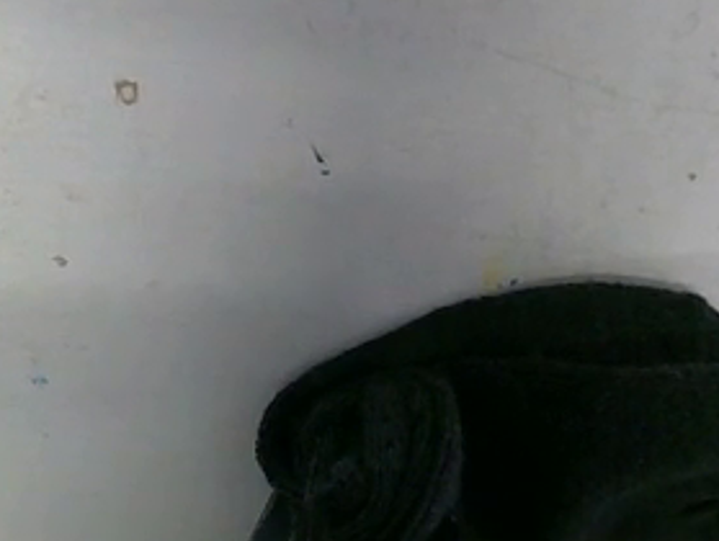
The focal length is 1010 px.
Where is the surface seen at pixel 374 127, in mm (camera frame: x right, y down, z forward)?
(2, -19, 137)

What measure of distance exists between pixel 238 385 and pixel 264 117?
0.04m

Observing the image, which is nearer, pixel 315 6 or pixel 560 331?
pixel 315 6

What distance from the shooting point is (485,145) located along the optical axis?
142mm

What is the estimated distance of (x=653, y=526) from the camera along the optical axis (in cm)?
16.2

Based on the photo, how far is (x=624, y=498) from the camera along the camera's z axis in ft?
0.50

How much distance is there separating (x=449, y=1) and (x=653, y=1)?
3.0cm

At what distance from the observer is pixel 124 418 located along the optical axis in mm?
142

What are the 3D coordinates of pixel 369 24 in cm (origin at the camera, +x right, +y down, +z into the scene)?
(0.1, -3.0, 13.1)

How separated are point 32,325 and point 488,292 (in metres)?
0.07

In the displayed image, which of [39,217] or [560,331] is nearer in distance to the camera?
[39,217]

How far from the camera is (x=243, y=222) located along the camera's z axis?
0.447ft

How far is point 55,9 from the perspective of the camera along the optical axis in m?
0.12

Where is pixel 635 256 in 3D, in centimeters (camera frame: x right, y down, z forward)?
(4.3, -0.2, 15.7)

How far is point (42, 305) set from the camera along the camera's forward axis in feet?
0.43

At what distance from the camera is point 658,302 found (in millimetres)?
160

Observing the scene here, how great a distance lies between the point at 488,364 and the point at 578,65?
4.4 centimetres

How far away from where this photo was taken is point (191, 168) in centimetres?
13.1

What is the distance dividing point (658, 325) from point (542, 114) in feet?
0.14
